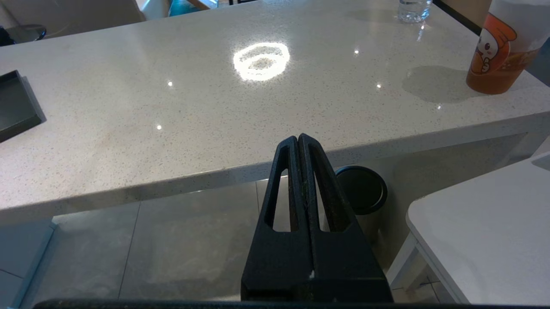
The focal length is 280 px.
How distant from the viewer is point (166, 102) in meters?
0.487

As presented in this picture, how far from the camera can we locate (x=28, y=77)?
23.72 inches

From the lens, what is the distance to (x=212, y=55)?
57.7 centimetres

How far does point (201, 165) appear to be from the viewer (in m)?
0.384

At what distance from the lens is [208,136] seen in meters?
0.421

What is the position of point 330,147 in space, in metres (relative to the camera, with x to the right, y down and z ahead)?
(0.073, -0.012, 0.380)

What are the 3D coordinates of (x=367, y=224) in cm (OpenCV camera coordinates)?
(30.5, 23.0, 92.5)

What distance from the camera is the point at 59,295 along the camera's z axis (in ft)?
3.548

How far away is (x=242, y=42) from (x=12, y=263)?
3.906ft

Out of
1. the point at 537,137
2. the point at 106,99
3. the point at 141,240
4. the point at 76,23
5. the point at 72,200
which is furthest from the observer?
the point at 76,23

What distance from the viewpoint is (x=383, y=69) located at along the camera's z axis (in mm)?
486

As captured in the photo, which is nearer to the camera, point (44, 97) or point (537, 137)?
point (537, 137)

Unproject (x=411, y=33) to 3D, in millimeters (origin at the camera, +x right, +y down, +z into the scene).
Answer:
(271, -247, 550)

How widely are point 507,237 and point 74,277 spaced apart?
4.656 feet

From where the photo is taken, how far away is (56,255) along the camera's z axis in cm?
118.7

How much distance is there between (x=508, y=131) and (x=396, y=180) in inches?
19.11

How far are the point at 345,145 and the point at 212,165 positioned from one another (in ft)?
0.607

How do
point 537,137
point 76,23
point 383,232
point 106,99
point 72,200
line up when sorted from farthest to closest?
point 76,23 > point 383,232 > point 106,99 > point 537,137 > point 72,200

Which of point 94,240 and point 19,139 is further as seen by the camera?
point 94,240

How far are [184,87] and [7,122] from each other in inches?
12.45

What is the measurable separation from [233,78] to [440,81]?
14.02 inches

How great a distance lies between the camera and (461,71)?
0.460m

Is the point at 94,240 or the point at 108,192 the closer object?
the point at 108,192
